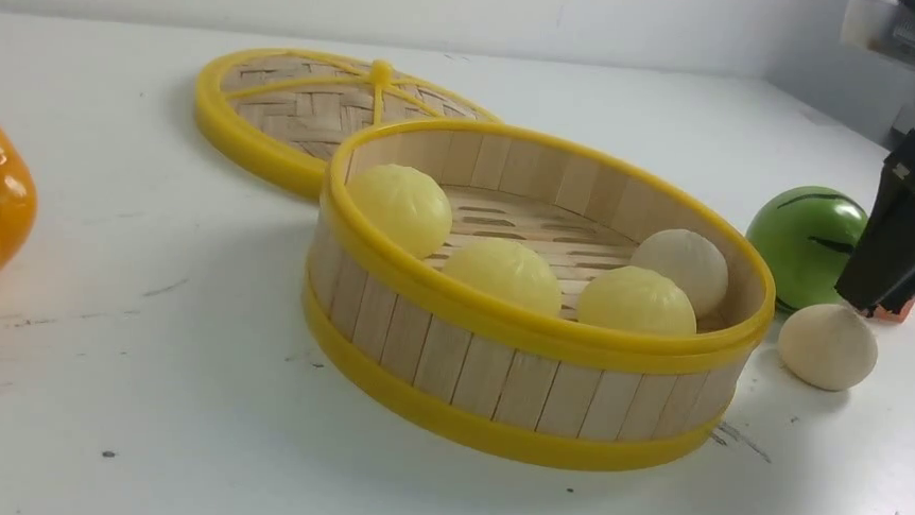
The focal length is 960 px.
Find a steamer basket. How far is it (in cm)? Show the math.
Pixel: (558, 393)
Opposite edges: (318, 227), (742, 368)
Span in pixels = √((742 - 318)² + (368 - 227)²) = 447 px
Real span ≈ 19.8 cm
Distance from the camera = focal length × real span / span in pixels = 960 × 19.8 / 447 = 42.5 cm
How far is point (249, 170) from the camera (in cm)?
55.1
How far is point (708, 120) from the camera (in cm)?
92.0
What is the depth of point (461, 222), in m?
0.511
